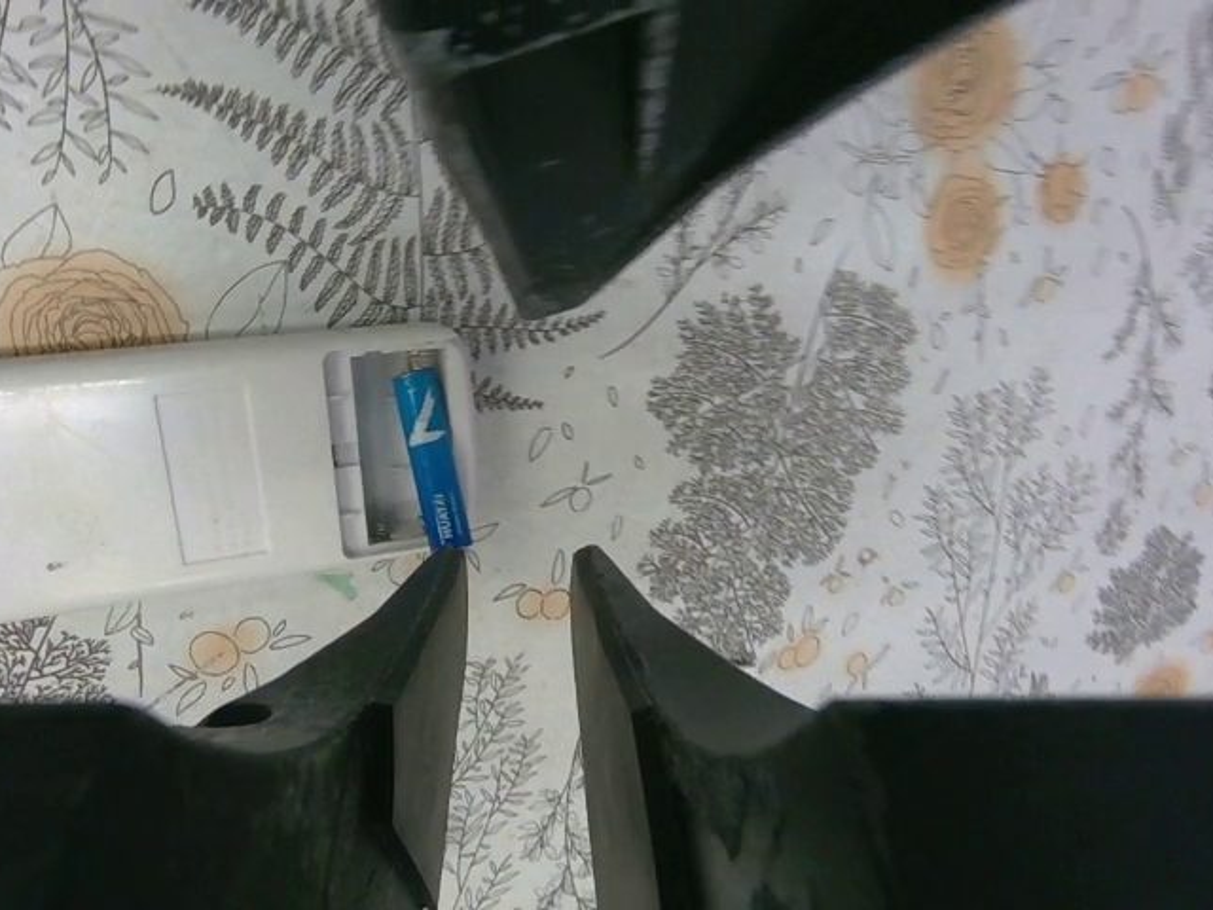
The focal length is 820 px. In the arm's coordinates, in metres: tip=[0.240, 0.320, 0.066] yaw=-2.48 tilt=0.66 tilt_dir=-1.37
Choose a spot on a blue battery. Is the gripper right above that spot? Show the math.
Blue battery: pixel (421, 399)
Going straight down, the gripper lands at: (456, 491)
Error right in the image: about -0.006 m
Error up in the image: about 0.021 m
Image right, in the arm's axes = (cos(yaw), sin(yaw)) = (cos(-2.48), sin(-2.48)) = (-0.789, -0.614)
Image up, in the arm's axes = (-sin(yaw), cos(yaw)) = (0.614, -0.789)
Move = error right * image right + error up * image up = -0.006 * (-0.789, -0.614) + 0.021 * (0.614, -0.789) = (0.018, -0.013) m
Goal = tip + move = (0.240, 0.320) + (0.018, -0.013) = (0.258, 0.307) m
Length of the move = sqrt(0.018^2 + (-0.013)^2) = 0.022 m
Lined up (within 0.02 m)? 0.022 >= 0.02, so no
